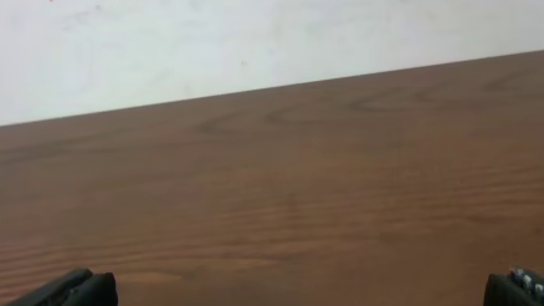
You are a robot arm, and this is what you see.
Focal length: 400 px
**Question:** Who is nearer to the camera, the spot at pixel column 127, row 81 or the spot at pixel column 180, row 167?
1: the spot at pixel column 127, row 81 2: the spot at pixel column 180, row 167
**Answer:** 2

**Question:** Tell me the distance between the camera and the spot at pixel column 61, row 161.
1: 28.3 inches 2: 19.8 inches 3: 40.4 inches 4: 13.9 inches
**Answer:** 2

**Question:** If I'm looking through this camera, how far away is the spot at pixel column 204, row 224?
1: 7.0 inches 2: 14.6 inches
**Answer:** 2

